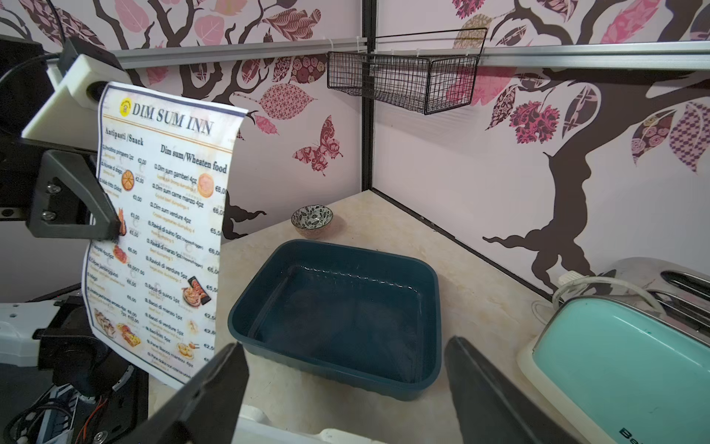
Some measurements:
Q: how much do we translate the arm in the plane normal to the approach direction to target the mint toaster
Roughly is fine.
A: Move the gripper 12 in right and 7 in down.
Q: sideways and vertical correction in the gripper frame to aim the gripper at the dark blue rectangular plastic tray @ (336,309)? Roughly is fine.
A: The in-plane displacement from the gripper axis to the dark blue rectangular plastic tray @ (336,309) amounts to 1 in left and 12 in down.
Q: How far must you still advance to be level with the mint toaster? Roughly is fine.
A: The mint toaster: 5 in.
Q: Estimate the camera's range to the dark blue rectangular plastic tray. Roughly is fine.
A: It's 20 in away.
